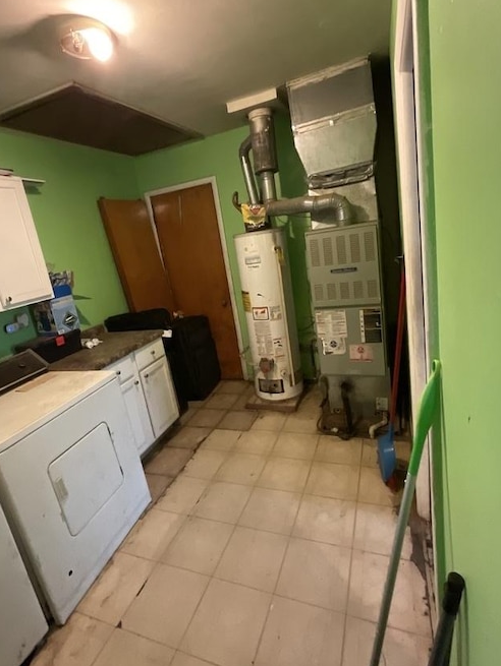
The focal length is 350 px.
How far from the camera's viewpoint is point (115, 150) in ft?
10.2

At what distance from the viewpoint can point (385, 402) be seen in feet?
8.19

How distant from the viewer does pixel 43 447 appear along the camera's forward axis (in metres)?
1.50

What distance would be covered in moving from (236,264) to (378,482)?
2198 millimetres

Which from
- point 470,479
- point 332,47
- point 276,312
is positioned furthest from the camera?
point 276,312

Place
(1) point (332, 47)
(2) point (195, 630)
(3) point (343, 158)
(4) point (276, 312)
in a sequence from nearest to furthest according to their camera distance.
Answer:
(2) point (195, 630), (1) point (332, 47), (3) point (343, 158), (4) point (276, 312)

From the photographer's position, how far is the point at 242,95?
2315 millimetres

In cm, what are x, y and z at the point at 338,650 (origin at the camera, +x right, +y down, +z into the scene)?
(32, 117, 135)

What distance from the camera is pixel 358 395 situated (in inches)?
101

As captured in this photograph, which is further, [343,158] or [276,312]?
[276,312]

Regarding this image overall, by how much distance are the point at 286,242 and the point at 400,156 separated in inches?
55.2

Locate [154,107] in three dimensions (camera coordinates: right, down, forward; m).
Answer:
(-0.66, -1.56, 2.28)

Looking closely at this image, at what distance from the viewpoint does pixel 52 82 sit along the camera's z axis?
176cm

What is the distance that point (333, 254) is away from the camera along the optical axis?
229 cm

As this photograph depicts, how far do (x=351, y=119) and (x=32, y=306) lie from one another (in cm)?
251

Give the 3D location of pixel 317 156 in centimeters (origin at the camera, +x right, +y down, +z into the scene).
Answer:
(45, -120, 228)

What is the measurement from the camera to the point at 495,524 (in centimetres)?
46

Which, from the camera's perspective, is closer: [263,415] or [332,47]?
[332,47]

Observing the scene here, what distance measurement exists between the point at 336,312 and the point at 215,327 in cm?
159

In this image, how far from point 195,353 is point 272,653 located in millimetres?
2272

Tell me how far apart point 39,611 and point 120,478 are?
60 cm

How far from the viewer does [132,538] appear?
1.95m

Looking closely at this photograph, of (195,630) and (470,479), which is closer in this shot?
(470,479)
